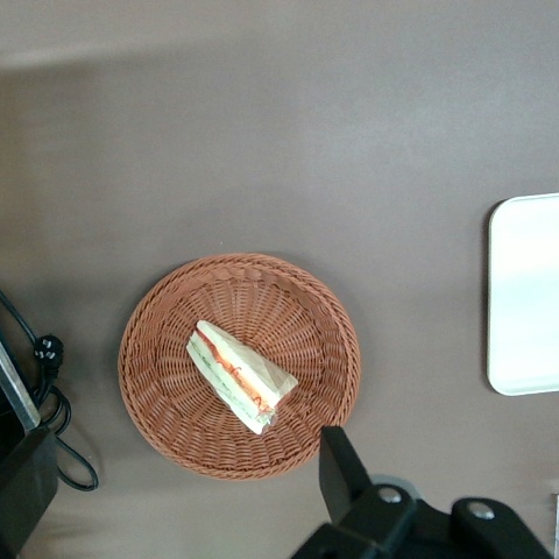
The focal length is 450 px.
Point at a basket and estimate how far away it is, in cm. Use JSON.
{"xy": [262, 299], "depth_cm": 56.9}
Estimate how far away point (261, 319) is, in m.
0.566
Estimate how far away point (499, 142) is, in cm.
54.7
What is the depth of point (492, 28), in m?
0.521
